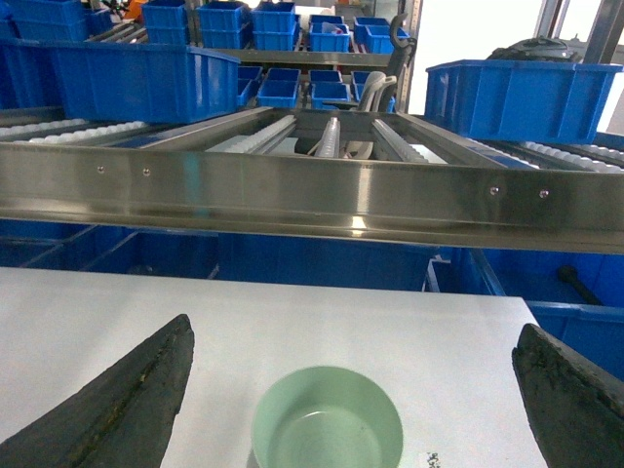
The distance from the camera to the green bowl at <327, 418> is 0.366 m.
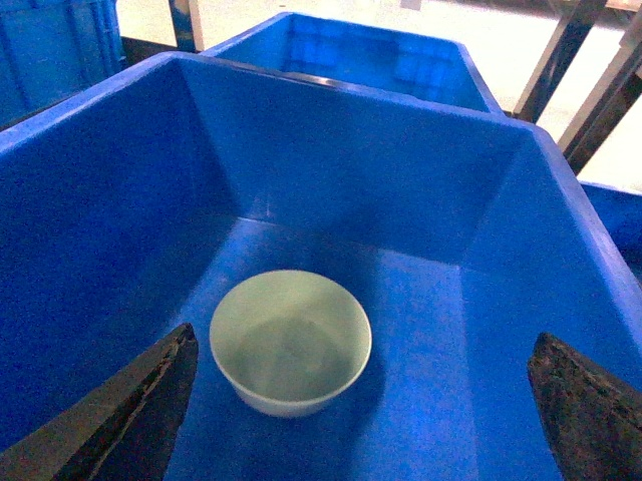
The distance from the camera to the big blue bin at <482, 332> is 0.354 m.
